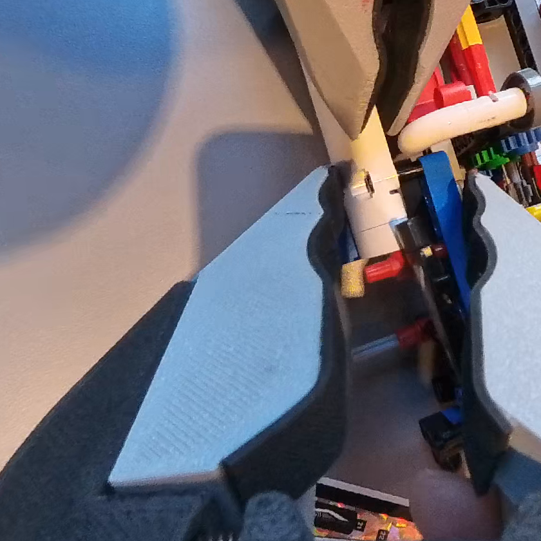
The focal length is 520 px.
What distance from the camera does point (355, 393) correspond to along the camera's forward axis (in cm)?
18.4

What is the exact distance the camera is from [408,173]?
5.42 inches

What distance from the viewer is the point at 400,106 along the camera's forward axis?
0.12m

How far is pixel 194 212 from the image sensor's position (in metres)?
0.19

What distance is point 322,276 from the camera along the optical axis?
3.89 inches

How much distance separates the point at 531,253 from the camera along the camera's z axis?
92mm

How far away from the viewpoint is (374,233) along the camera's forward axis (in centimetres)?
13.9

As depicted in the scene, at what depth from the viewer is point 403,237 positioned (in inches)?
5.28
